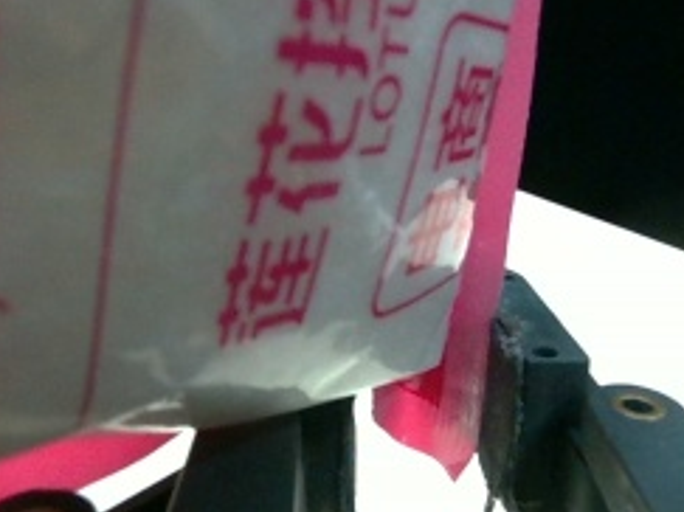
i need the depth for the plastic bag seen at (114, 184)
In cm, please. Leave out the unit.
4.2
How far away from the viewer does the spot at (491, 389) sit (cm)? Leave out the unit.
8.1
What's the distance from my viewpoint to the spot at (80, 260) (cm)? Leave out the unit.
4.3
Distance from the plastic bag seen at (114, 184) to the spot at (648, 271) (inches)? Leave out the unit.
11.5
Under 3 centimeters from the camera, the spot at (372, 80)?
No
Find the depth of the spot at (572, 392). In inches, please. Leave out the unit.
2.9
